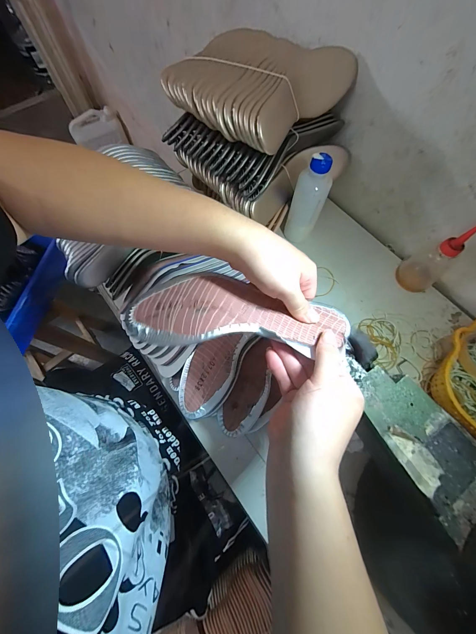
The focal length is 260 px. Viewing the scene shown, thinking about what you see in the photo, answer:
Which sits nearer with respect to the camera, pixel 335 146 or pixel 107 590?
pixel 107 590

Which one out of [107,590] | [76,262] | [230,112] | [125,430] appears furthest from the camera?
[76,262]

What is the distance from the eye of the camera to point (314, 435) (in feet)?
0.649

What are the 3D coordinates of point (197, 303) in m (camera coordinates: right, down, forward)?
(-0.040, -0.013, 0.256)

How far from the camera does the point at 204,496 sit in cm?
41.4

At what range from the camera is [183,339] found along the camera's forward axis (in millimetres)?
244

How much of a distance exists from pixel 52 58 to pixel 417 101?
1.937m

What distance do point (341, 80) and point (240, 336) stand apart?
1.387 ft

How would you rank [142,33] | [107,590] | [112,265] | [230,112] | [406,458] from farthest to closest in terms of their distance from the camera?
[142,33], [112,265], [230,112], [406,458], [107,590]

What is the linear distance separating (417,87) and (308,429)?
0.471 meters

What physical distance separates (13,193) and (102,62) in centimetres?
149.0

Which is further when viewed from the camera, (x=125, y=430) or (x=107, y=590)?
(x=125, y=430)

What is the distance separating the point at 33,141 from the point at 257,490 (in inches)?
18.94

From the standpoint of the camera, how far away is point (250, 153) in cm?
37.8

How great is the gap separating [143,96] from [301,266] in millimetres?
1520

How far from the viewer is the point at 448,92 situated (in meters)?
0.328

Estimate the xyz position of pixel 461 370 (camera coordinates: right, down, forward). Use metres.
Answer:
(0.334, 0.080, 0.381)

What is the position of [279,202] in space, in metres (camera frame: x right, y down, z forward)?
(0.077, -0.214, 0.474)

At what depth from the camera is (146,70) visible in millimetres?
1094

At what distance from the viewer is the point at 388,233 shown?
1.697 ft

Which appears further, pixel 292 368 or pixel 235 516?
pixel 235 516

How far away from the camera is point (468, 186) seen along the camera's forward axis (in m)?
0.373

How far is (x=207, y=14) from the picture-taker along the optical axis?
0.570 meters
